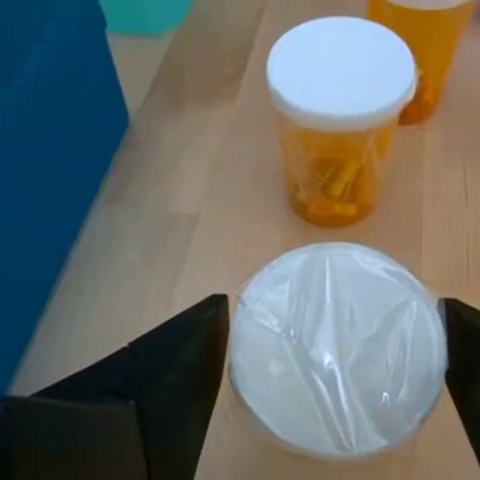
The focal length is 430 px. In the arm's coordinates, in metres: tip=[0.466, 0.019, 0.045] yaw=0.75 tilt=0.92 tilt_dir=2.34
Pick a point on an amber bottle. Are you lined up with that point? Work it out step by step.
Amber bottle: at (339, 350)
Going straight down, the gripper lands at: (334, 320)
Error right in the picture ≈ -0.001 m
Error up in the picture ≈ -0.013 m
Picture right, in the arm's axes = (cos(yaw), sin(yaw)) = (cos(0.75), sin(0.75)) = (0.732, 0.682)
Picture up, in the arm's axes = (-sin(yaw), cos(yaw)) = (-0.682, 0.732)
Move = error right × picture right + error up × picture up = -0.001 × (0.732, 0.682) + (-0.013) × (-0.682, 0.732) = (0.008, -0.010) m
Goal = tip + move = (0.466, 0.019) + (0.008, -0.010) = (0.474, 0.009) m
Distance to move = √(0.008² + (-0.010)²) = 0.013 m
Lined up (within 0.02 m)? 0.013 < 0.02, so yes
